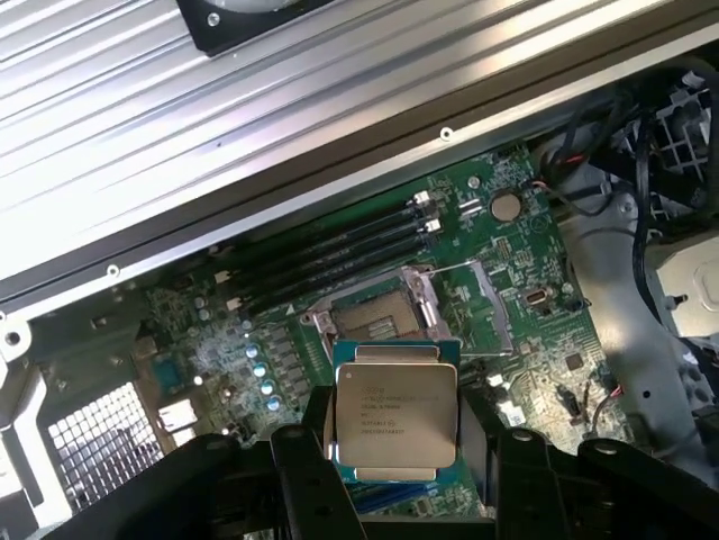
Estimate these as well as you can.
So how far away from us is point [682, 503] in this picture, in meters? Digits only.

0.08

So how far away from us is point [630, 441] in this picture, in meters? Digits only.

0.32

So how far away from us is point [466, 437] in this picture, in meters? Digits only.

0.13

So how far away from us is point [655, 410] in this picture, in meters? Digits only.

0.33

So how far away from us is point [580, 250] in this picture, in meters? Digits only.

0.32

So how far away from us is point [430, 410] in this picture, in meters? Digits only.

0.14

